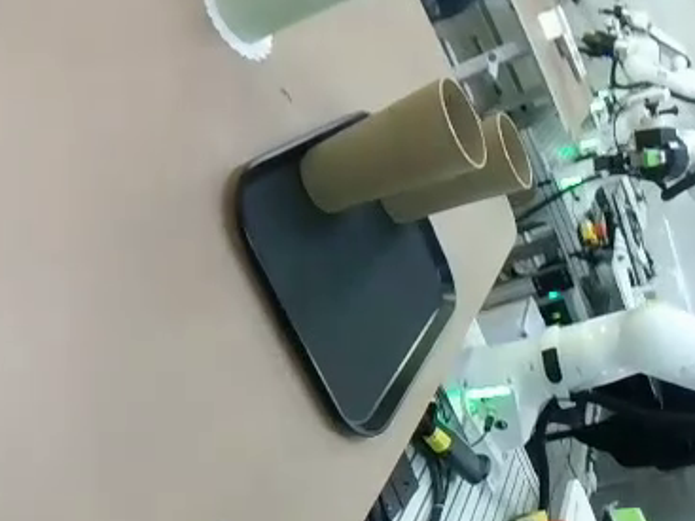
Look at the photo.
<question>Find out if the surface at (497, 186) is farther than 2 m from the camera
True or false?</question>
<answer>False</answer>
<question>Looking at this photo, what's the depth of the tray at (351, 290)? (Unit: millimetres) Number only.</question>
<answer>660</answer>
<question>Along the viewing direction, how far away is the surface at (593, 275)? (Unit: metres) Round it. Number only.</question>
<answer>2.50</answer>
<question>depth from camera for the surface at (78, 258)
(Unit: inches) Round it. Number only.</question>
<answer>16</answer>
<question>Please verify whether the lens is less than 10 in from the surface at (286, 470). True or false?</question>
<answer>False</answer>
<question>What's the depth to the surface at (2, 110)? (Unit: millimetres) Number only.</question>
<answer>379</answer>
